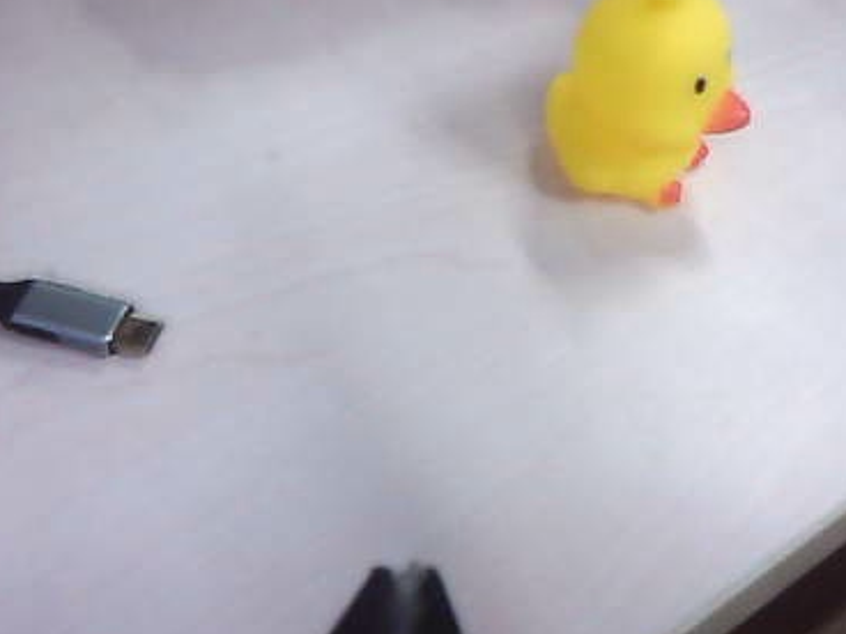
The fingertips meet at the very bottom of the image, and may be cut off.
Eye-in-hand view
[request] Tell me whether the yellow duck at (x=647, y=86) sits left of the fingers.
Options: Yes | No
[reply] No
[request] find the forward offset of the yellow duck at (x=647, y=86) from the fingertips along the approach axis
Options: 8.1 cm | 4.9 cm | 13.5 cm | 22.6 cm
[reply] 13.5 cm
